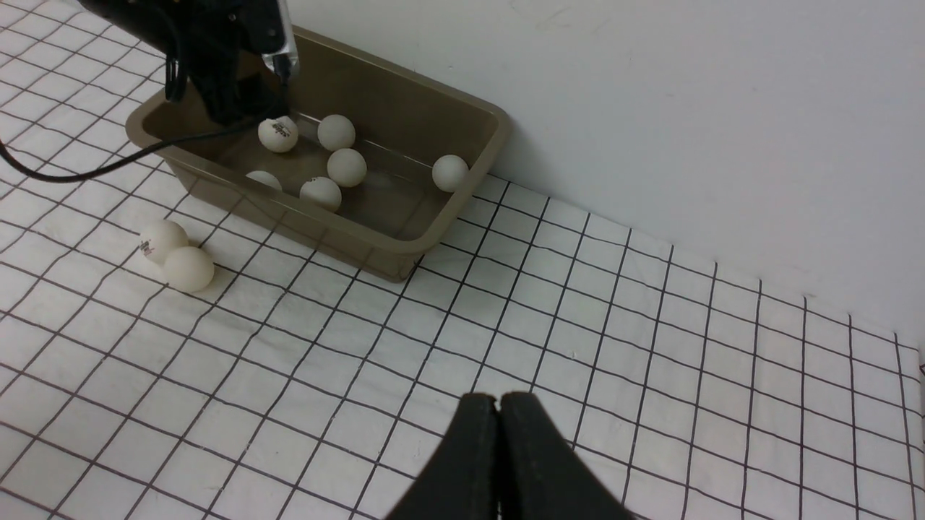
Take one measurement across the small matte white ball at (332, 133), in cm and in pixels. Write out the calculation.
Real size ~ 4.0 cm
Edge pixels: (318, 133), (355, 133)
Size in the image = 355 - 318 = 37 px
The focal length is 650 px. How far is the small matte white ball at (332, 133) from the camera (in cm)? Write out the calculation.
Distance = focal length * real size / size in the image = 650 * 4.0 / 37 = 70.3 cm
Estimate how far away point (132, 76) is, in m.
0.755
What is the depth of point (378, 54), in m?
0.691
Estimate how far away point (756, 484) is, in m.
0.549
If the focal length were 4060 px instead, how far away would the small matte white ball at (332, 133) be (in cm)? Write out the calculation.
Distance = focal length * real size / size in the image = 4060 * 4.0 / 37 = 438.9 cm
